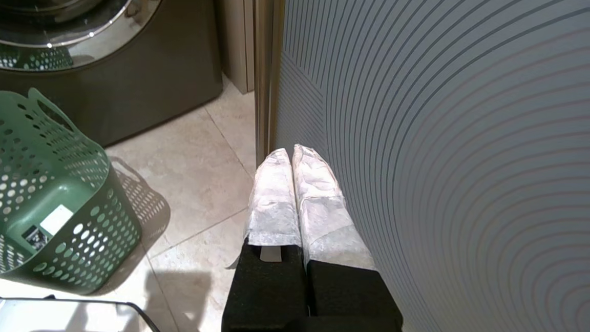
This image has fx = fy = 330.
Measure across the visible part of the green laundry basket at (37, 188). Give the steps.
Physical size ≈ 34.8 cm
Edge pixels: (37, 90), (37, 285)
Size in the image = 285 - 90 = 195 px
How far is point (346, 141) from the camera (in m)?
0.502
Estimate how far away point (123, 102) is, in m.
0.871
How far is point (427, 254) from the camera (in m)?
0.442
